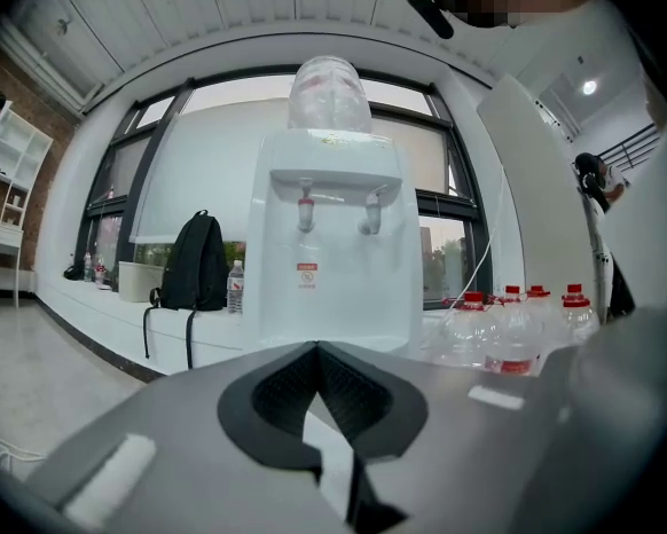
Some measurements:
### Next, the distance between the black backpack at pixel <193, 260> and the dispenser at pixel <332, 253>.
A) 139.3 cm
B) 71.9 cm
B

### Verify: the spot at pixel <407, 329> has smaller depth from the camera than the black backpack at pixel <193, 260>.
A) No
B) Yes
B

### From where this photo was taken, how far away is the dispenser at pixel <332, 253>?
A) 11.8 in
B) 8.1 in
A

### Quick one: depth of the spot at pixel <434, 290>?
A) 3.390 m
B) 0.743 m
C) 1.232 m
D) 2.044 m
C

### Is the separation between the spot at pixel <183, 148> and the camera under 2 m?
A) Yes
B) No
A

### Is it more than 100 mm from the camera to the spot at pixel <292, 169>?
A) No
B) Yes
B

